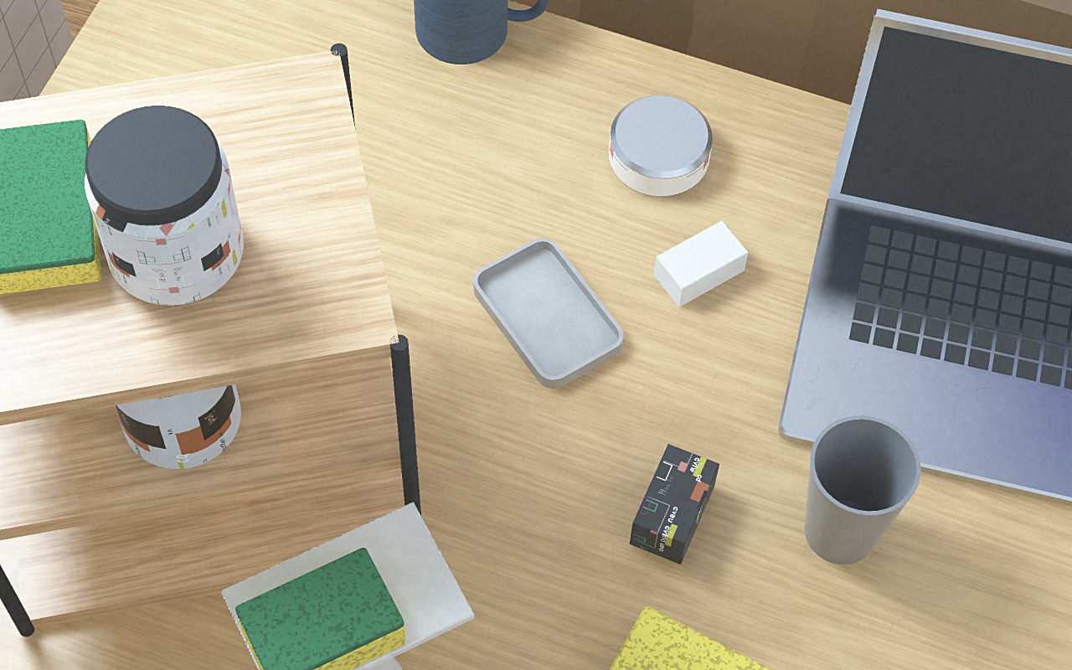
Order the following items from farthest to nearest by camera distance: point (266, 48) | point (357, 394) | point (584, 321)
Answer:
point (266, 48) > point (584, 321) > point (357, 394)

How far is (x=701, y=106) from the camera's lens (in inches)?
65.89

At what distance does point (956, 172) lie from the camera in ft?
5.102

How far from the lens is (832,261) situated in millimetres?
1583

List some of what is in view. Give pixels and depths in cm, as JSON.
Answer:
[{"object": "box", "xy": [700, 263], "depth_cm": 155.9}]

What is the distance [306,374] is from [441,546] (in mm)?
199

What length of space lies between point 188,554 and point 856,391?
527mm

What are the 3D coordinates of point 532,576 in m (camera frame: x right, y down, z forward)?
(-0.003, 0.180, 1.453)

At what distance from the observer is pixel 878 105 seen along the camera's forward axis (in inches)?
59.74

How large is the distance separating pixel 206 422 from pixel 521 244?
1.366ft

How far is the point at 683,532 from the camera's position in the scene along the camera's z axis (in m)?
1.430

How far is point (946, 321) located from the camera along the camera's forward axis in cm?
155.7

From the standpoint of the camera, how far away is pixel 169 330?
3.877 ft

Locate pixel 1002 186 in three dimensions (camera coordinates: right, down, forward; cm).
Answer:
(37.2, -11.9, 155.4)

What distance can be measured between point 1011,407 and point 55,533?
28.97 inches

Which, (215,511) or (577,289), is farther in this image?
(577,289)

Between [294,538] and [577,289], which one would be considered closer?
[294,538]

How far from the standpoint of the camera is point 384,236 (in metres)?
1.601
